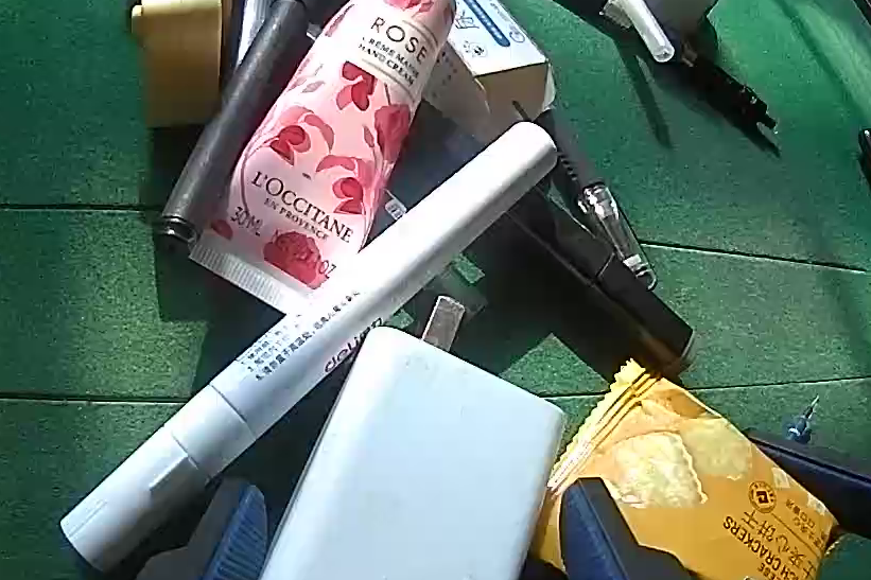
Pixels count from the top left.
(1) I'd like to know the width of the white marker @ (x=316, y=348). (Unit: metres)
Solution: 0.012
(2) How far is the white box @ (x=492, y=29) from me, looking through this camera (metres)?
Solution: 0.135
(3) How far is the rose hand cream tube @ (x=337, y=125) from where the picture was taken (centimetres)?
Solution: 11.6
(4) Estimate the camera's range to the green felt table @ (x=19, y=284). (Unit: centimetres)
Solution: 11.6
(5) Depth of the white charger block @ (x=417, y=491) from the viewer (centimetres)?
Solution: 10.0
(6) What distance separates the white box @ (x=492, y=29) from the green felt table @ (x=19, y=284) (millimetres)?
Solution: 115
